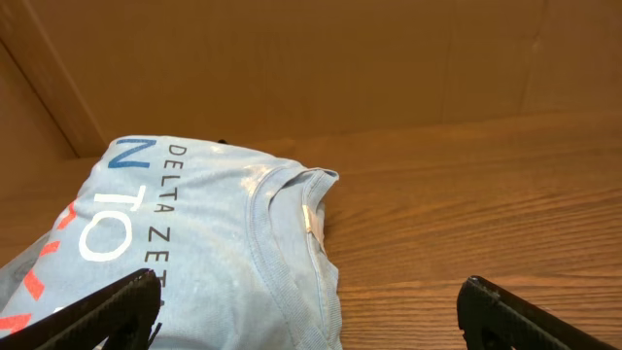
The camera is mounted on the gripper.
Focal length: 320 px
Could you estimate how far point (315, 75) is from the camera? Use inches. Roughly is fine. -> about 22 inches
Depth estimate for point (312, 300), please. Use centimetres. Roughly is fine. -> about 22 centimetres
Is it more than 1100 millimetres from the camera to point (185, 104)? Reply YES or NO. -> NO
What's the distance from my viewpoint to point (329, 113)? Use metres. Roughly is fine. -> about 0.60 metres
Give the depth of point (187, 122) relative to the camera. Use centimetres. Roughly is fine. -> about 62 centimetres
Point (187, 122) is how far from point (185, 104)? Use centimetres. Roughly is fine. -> about 4 centimetres
